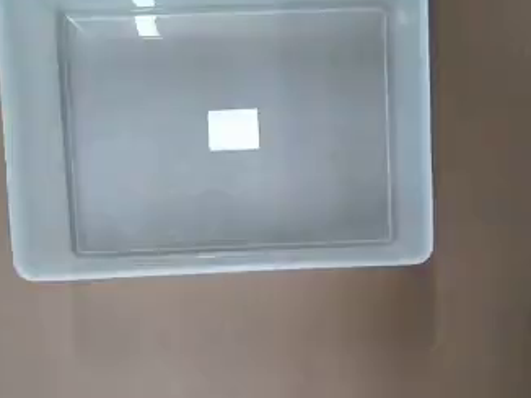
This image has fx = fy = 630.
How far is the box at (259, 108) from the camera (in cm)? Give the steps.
Real size ≈ 32.9 cm
Edge pixels: (1, 118), (431, 103)
Apparent size = √((431 − 1)² + (118 − 103)²) = 430 px
Distance from the camera = focal length × real size ÷ apparent size = 630 × 32.9 ÷ 430 = 48.2 cm
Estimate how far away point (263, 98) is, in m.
0.573
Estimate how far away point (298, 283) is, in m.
0.587
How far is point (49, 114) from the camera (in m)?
0.548
